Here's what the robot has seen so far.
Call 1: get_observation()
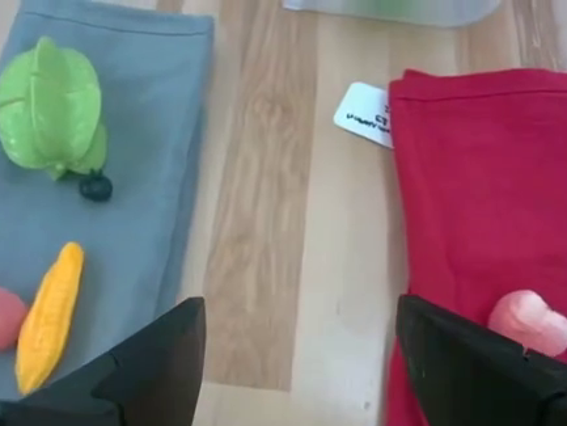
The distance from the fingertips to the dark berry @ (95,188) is 13.9 centimeters.
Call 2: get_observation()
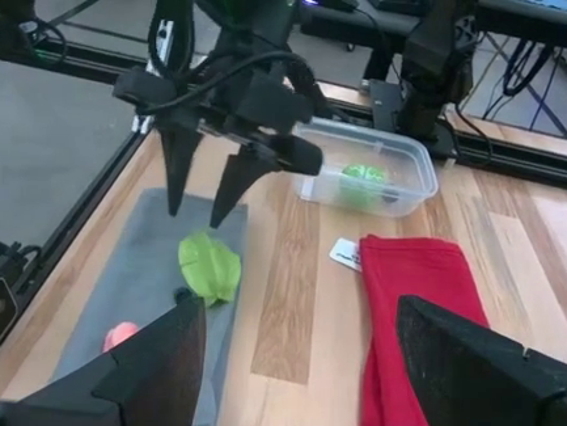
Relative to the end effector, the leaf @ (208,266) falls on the left.
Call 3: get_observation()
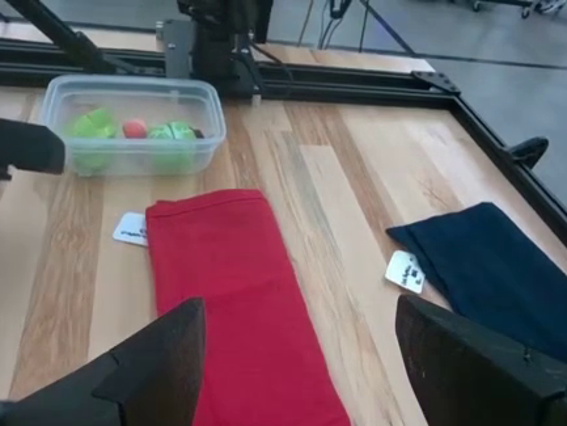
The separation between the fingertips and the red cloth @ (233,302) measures 23.4 centimeters.
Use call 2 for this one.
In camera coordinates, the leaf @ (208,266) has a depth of 35.7 centimeters.
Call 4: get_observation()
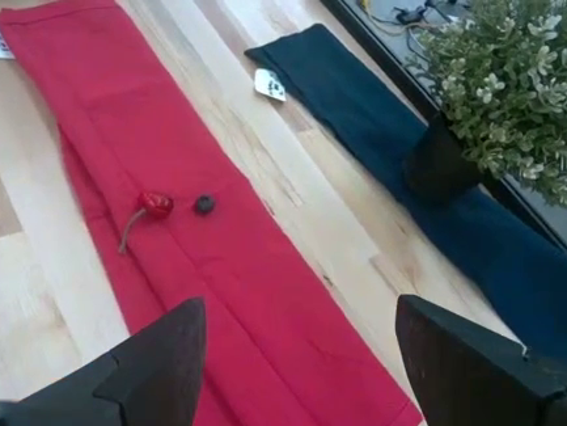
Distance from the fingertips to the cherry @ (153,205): 20.7 centimeters.
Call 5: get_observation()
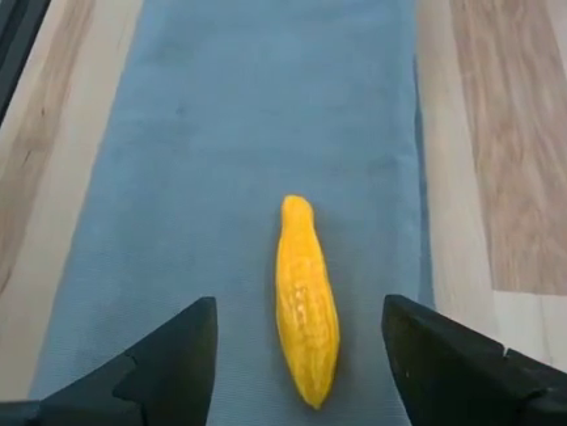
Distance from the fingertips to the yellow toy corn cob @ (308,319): 1.2 centimeters.
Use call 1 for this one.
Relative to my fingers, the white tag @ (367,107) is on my right.
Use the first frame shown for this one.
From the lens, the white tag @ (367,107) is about 24.9 centimeters away.
